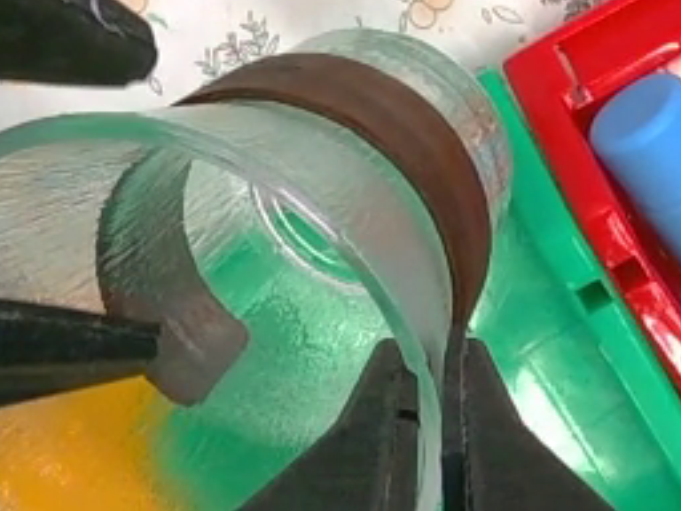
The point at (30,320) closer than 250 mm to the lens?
yes

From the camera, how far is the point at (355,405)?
approximately 116 mm

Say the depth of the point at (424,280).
approximately 149 mm

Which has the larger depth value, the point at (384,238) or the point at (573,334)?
the point at (573,334)

